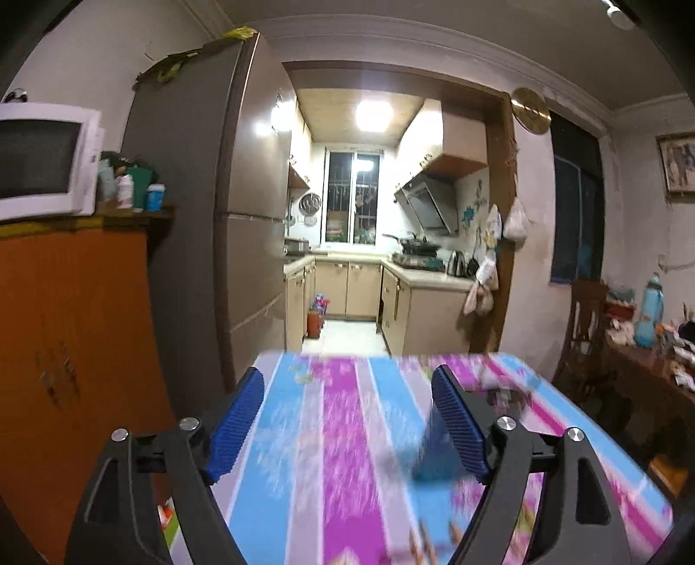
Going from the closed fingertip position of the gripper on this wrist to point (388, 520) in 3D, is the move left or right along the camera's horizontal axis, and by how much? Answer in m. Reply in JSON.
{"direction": "right", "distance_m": 0.053}

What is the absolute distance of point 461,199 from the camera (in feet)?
6.857

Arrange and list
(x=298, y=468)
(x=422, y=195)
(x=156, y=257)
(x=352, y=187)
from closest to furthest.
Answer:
1. (x=298, y=468)
2. (x=156, y=257)
3. (x=422, y=195)
4. (x=352, y=187)

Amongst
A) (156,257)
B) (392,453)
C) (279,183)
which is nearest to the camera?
(392,453)

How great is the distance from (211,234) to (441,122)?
163.6 centimetres

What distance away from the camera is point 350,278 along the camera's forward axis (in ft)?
10.324

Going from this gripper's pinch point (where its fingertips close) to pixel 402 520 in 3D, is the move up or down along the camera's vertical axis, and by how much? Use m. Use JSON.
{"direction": "down", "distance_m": 0.246}

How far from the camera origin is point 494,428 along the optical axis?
0.234ft

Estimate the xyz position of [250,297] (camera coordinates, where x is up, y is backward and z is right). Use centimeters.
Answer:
(-0.6, -90.8, -33.9)

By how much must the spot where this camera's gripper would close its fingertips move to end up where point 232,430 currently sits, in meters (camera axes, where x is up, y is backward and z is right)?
(-0.013, 0.051, -0.040)

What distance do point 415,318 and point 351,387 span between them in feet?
4.131

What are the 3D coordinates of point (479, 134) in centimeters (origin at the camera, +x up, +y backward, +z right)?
(113.2, -146.1, 93.6)

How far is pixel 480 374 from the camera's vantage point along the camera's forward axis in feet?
2.029

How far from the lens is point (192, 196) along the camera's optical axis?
693 millimetres

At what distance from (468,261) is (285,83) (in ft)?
5.809

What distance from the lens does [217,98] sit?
2.030 feet

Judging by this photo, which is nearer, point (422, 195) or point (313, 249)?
point (422, 195)

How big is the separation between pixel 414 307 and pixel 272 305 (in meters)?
0.963

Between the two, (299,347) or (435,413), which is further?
(299,347)

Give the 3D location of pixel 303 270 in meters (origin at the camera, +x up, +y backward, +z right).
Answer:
(0.216, -2.312, -0.374)

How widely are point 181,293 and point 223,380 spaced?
1.054ft

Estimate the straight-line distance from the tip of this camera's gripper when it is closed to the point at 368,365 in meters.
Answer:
0.555

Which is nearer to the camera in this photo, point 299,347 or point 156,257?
point 156,257

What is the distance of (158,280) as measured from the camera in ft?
2.474

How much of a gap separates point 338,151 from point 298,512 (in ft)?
12.460

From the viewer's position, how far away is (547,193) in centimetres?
128.3

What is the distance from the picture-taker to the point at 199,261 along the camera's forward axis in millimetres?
732
